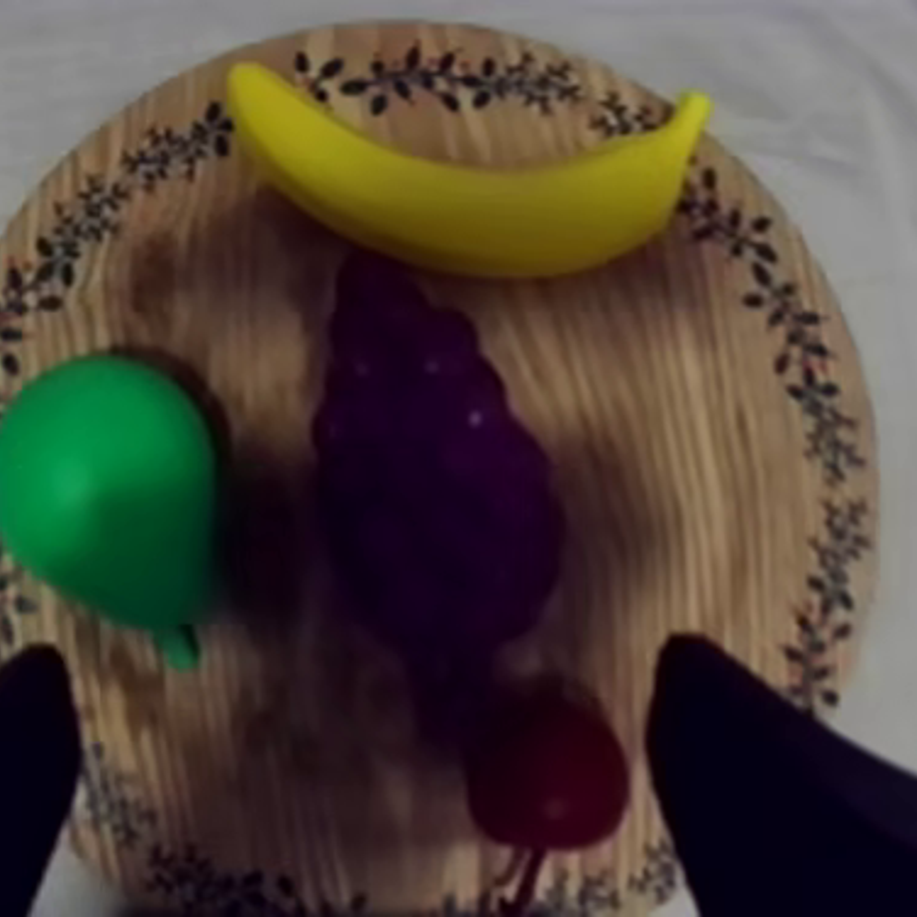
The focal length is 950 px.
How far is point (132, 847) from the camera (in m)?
0.267
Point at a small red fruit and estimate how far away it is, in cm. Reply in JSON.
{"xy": [549, 767], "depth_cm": 24.5}
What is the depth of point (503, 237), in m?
0.258
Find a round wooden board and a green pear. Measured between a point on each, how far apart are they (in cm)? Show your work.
Round wooden board: pixel (798, 342), depth ≈ 28.5 cm
Green pear: pixel (103, 488), depth ≈ 22.4 cm
Offset in the image plane ≈ 20.6 cm
Depth offset = 28.5 - 22.4 = 6.1 cm
Total distance = sqrt(offset in the image plane^2 + depth offset^2) = sqrt(20.6^2 + 6.1^2) = 21.5 cm
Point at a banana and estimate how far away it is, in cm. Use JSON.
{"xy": [471, 181], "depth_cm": 25.6}
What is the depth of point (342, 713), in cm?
28.0
